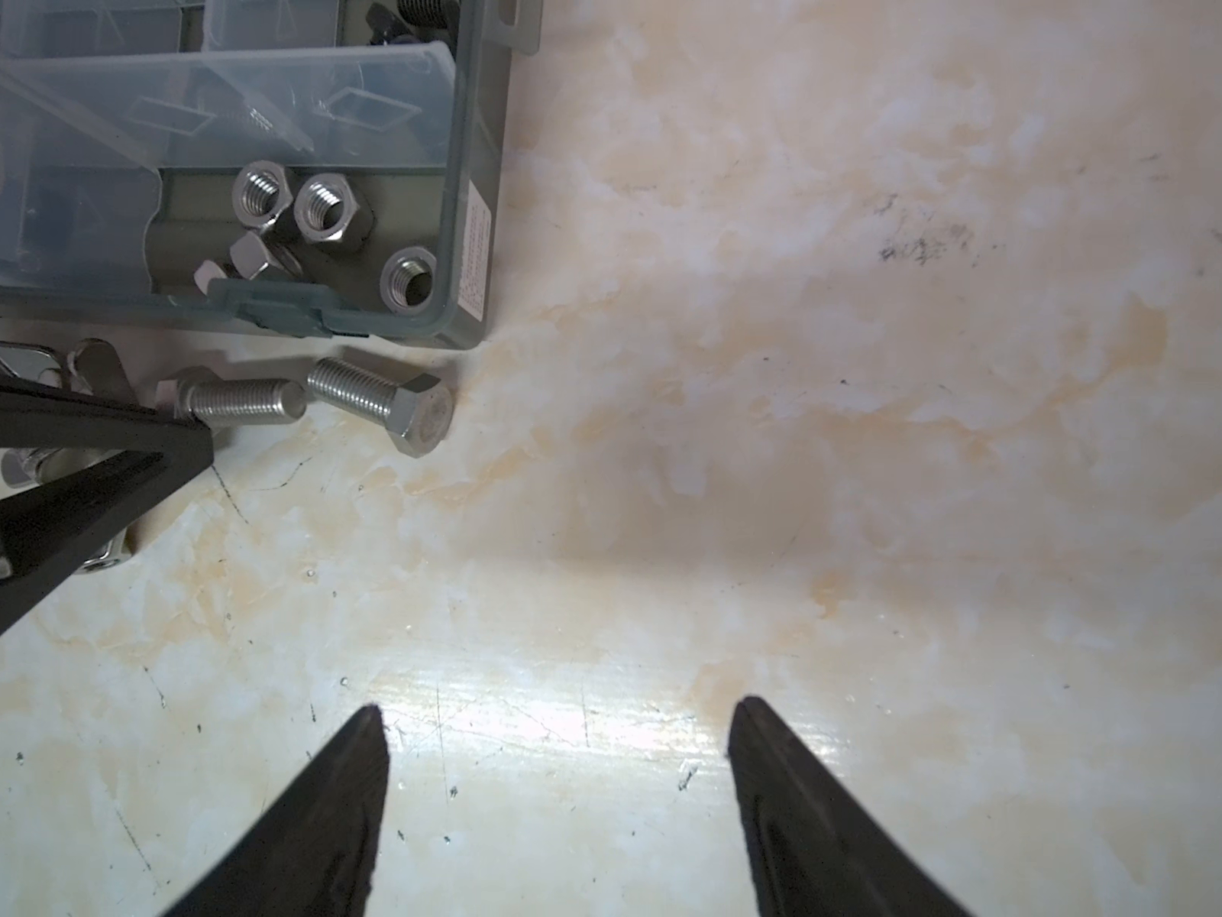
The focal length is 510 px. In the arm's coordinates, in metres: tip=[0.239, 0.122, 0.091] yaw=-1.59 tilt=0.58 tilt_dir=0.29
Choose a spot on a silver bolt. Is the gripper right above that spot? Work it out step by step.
Silver bolt: pixel (408, 409)
Where the gripper would land: (615, 628)
Offset right in the image ≈ -0.064 m
Offset up in the image ≈ 0.068 m
Image right, in the arm's axes = (cos(yaw), sin(yaw)) = (cos(-1.59), sin(-1.59)) = (-0.019, -1.000)
Image up, in the arm's axes = (-sin(yaw), cos(yaw)) = (1.000, -0.019)
Move = offset right × image right + offset up × image up = -0.064 × (-0.019, -1.000) + 0.068 × (1.000, -0.019) = (0.069, 0.063) m
Goal = tip + move = (0.239, 0.122) + (0.069, 0.063) = (0.308, 0.185) m
Distance to move = √(0.069² + 0.063²) = 0.093 m
Lined up (within 0.02 m)? 0.093 ≥ 0.02, so no
